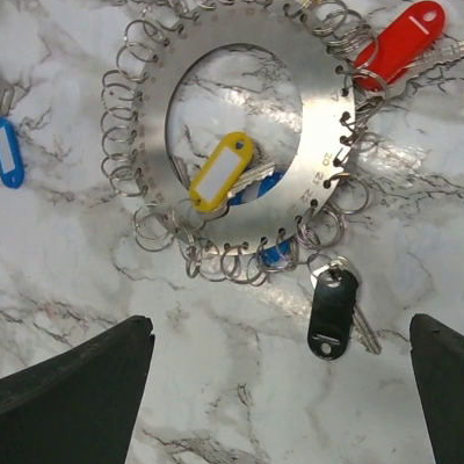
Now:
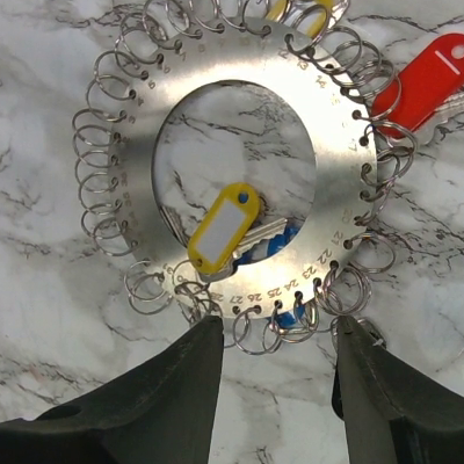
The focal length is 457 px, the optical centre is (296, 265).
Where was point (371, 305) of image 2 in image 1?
[347, 245]
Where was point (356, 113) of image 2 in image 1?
[339, 68]
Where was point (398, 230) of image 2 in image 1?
[373, 175]
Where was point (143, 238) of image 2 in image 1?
[152, 183]
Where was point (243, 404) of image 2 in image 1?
[228, 341]
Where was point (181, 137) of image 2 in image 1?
[193, 95]
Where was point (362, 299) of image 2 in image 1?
[339, 238]
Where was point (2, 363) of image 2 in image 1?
[22, 302]
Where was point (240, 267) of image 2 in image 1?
[232, 207]
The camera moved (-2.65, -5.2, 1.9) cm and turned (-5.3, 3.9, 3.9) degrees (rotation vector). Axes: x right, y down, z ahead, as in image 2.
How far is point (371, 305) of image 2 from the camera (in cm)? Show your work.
Match in image 1: (347, 245)
Lens distortion: small
With the camera's turn undone = (347, 245) rotated by (5.3, -3.9, -3.9) degrees = (313, 200)
Shift in y = 200 - 305 = -105 px
Pixels from centre = 200 - 265 = -65 px
Depth = (focal length * move down - pixels from centre * move ahead) / shift = (457 * (-5.2) - (-65) * 1.9) / (-105) = (-2376.4 - (-123.5)) / (-105) = -2252.9 / (-105) = 21.5 cm
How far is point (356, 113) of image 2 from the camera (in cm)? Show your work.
Match in image 1: (339, 68)
Lens distortion: small
With the camera's turn undone = (339, 68) rotated by (5.3, -3.9, -3.9) degrees = (293, 15)
Shift in y = 15 - 113 = -98 px
Pixels from centre = 15 - 265 = -250 px
Depth = (focal length * move down - pixels from centre * move ahead) / shift = (457 * (-5.2) - (-250) * 1.9) / (-98) = (-2376.4 - (-475)) / (-98) = -1901.4 / (-98) = 19.4 cm
